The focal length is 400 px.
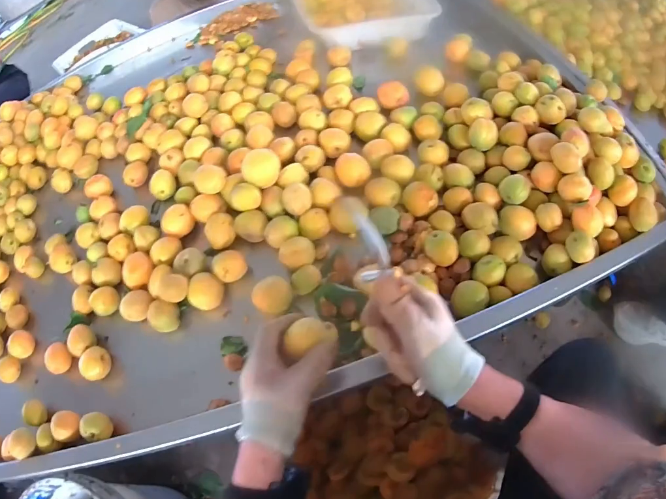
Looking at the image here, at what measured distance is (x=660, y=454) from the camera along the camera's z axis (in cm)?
24.2

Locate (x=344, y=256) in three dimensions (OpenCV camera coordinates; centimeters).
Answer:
(1.6, 0.9, 54.3)

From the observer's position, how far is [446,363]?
0.310 metres

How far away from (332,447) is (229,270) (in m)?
0.349

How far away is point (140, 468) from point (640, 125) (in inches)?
52.39

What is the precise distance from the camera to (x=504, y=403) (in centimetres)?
31.1

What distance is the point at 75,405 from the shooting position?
493 mm

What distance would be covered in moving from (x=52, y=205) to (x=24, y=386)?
405mm

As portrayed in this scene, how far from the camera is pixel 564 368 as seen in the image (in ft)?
1.321

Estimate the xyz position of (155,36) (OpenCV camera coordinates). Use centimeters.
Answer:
(-49.5, -63.9, 97.5)

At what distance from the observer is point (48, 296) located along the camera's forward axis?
2.056ft

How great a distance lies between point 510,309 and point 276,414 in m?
0.309

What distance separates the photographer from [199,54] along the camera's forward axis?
89.9 cm

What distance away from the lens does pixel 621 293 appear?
2.514 feet

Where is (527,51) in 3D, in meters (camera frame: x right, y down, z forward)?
(0.429, -0.440, 0.731)

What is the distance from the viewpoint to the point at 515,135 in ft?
1.808
